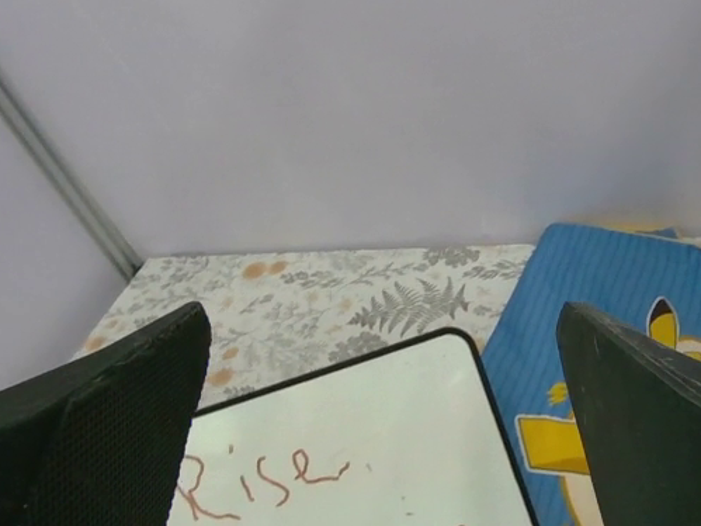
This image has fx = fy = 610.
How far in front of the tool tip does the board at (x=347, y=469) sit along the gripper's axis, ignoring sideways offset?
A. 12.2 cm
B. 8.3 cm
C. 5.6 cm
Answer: B
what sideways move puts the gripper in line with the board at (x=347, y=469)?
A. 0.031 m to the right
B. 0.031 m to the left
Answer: B
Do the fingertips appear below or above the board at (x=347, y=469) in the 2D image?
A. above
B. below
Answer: A
